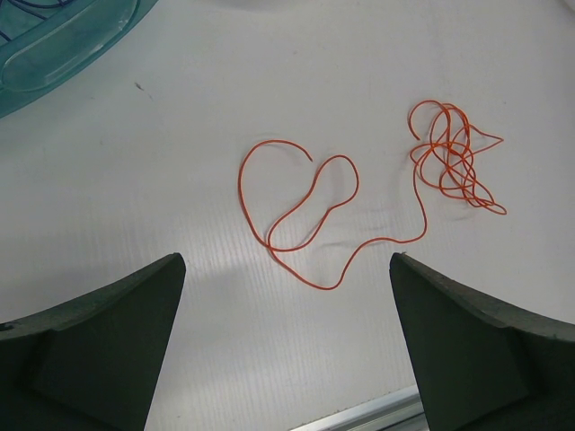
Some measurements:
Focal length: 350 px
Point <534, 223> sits 386 mm from the camera.
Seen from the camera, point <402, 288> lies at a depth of 135 mm.
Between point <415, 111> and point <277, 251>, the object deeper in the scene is point <415, 111>.
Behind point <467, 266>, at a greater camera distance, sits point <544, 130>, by 65 mm.
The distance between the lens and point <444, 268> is 334 mm.
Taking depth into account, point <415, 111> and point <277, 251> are 199 mm apart.
